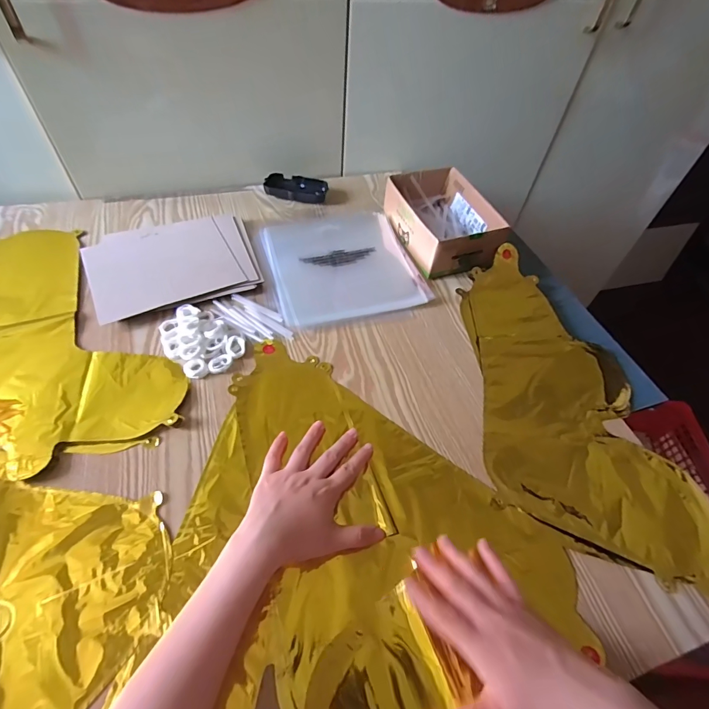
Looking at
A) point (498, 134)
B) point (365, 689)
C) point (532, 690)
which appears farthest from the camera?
point (498, 134)

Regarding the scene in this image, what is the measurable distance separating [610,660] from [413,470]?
0.221 meters

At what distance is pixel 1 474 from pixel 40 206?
486 millimetres

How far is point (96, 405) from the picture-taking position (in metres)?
0.454

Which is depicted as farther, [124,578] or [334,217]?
[334,217]

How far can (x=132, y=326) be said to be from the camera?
529 mm

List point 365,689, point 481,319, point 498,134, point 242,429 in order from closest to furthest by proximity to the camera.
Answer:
point 365,689, point 242,429, point 481,319, point 498,134

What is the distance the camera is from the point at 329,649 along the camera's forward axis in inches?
12.93

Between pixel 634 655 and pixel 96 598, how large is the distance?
1.489 ft

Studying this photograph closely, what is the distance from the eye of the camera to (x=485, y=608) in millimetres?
322

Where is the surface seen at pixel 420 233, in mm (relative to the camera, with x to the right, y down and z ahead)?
(98, -182, 603)

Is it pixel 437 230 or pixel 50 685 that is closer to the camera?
pixel 50 685

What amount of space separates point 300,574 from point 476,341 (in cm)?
35.4

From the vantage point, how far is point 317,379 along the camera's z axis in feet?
1.616

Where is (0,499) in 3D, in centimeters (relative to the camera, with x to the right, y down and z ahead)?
(-33.4, 13.7, 37.7)

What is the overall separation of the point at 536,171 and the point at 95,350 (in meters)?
0.961

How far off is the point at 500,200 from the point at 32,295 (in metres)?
0.993

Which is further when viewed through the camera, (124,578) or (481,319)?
(481,319)

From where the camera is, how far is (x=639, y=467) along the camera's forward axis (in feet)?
1.474

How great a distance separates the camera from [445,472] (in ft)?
1.415

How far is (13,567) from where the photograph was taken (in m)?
0.348

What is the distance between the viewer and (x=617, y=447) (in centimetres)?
46.0

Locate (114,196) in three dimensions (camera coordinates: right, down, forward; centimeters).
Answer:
(-41.2, -27.2, 68.6)
